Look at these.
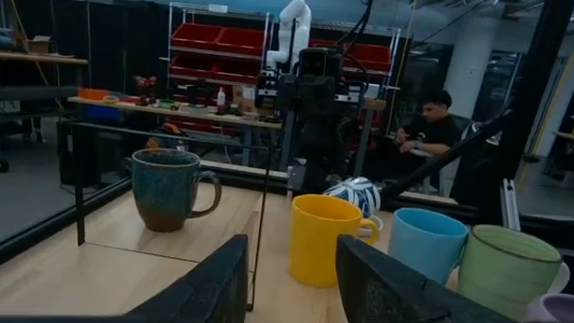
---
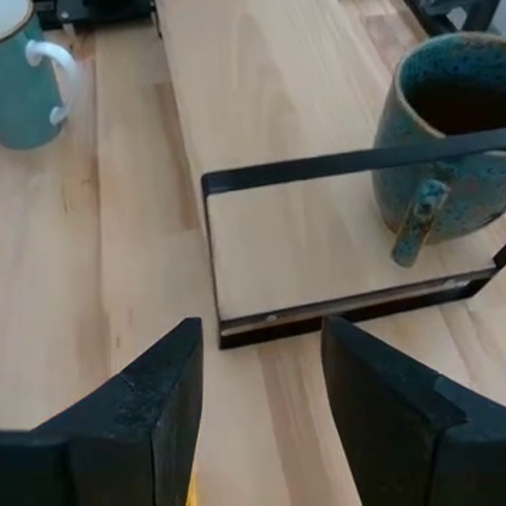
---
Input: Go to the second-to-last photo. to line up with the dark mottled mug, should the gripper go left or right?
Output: Left
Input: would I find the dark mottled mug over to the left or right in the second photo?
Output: Right
